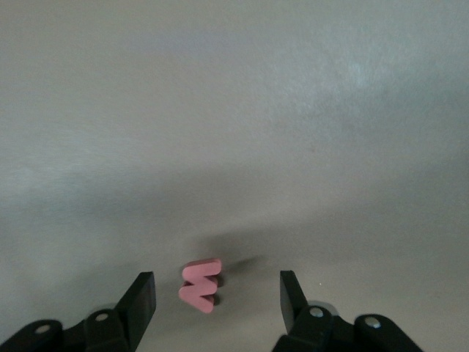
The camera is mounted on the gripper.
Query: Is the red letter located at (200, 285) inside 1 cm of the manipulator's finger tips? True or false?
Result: False.
